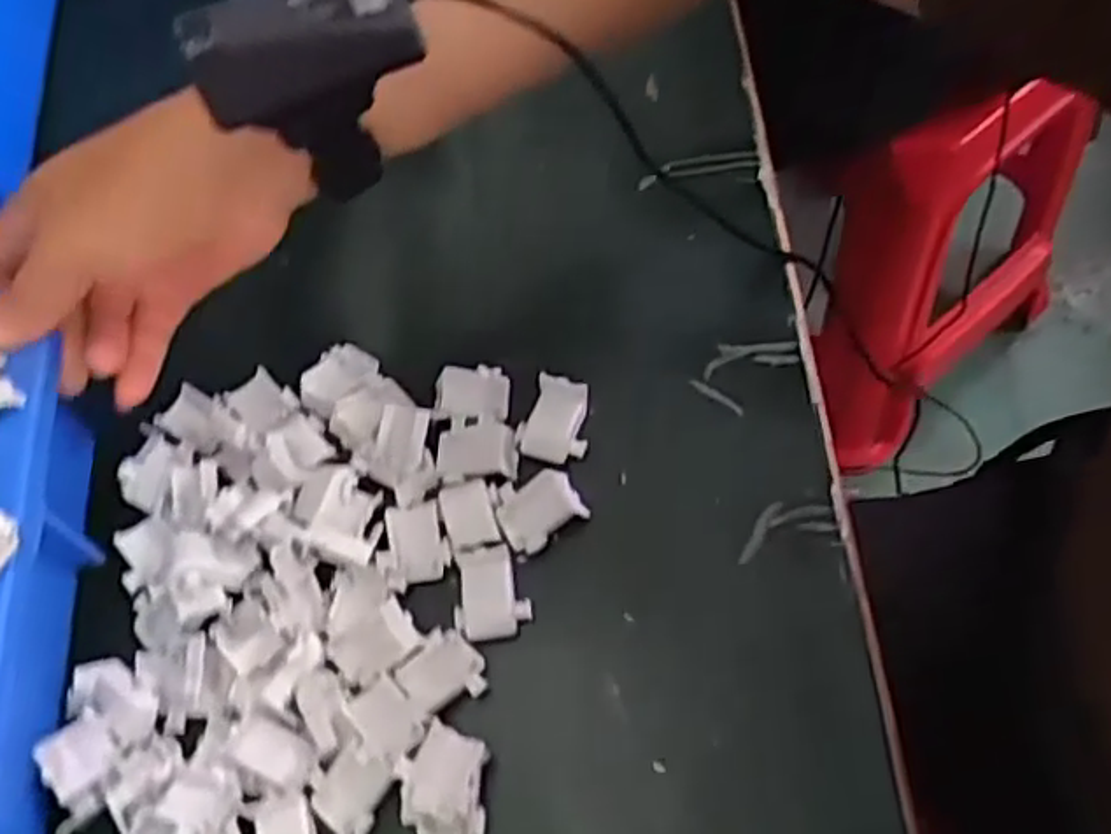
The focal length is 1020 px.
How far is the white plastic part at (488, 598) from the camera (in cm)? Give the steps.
Edges: (495, 545), (495, 640)
Real span ≈ 3.7 cm
Span in pixels = 640 − 545 = 95 px
Depth = focal length × real span ÷ span in pixels = 1020 × 3.7 ÷ 95 = 39.7 cm
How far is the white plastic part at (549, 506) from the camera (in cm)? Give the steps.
Edges: (505, 538), (576, 490)
Real span ≈ 3.4 cm
Span in pixels = √((576 − 505)² + (538 − 490)²) = 86 px
Depth = focal length × real span ÷ span in pixels = 1020 × 3.4 ÷ 86 = 40.3 cm
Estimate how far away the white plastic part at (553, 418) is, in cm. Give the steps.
Edges: (553, 375), (553, 465)
Real span ≈ 3.8 cm
Span in pixels = 465 − 375 = 90 px
Depth = focal length × real span ÷ span in pixels = 1020 × 3.8 ÷ 90 = 43.1 cm
